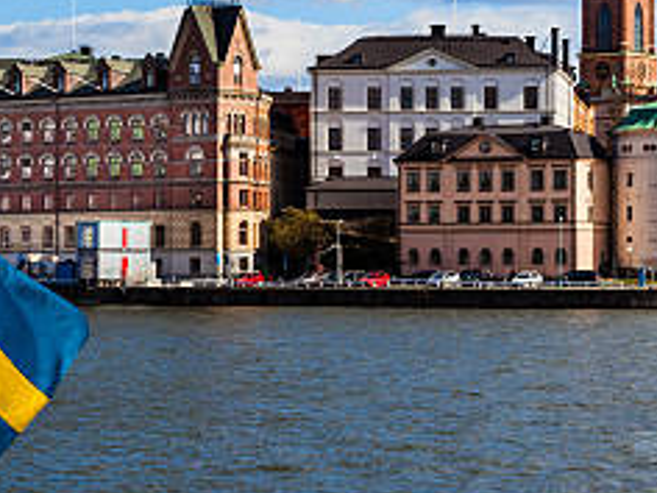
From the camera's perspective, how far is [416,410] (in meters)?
47.4

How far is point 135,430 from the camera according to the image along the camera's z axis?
4281 cm

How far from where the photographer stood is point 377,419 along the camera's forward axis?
149 ft

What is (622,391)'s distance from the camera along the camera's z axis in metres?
53.9

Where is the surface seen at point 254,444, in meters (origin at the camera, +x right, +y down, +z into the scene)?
(-1.60, 4.28, 40.06)

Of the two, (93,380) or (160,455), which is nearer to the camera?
(160,455)

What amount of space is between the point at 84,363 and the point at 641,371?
1957cm

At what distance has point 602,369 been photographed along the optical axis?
6269 centimetres

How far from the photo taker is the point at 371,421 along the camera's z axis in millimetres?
44596

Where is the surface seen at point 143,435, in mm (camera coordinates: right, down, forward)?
(-4179, 4268, 41655)

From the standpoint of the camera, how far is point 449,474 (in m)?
35.3

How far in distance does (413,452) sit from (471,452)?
1231 millimetres

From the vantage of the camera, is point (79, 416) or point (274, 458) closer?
point (274, 458)

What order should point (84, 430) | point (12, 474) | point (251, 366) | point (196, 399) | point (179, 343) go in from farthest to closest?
point (179, 343), point (251, 366), point (196, 399), point (84, 430), point (12, 474)

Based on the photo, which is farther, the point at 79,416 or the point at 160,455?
the point at 79,416

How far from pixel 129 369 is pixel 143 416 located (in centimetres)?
1679

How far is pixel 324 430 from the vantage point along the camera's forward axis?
4253 centimetres

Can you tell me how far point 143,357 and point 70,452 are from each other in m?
30.5

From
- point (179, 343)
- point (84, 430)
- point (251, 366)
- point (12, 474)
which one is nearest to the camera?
point (12, 474)

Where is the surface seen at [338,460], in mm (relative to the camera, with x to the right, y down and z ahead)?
(191, 4293, 37132)

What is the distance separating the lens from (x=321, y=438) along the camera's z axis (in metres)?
40.9

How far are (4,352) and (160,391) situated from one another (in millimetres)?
35987

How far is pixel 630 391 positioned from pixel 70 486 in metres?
24.5
